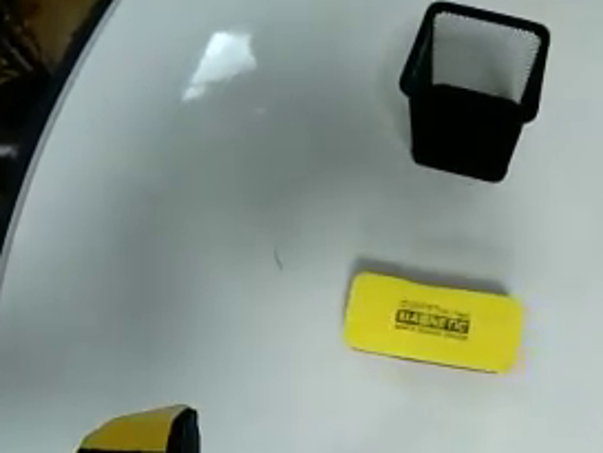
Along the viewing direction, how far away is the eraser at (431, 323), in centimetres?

27.4 cm

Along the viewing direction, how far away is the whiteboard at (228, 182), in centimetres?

37.2 cm

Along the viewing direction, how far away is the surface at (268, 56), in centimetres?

40.4 cm

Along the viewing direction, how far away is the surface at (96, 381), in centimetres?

35.4 cm

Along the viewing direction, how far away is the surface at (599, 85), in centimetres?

31.8 cm

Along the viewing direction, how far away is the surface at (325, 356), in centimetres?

31.2 cm

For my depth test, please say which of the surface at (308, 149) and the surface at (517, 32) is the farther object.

the surface at (308, 149)

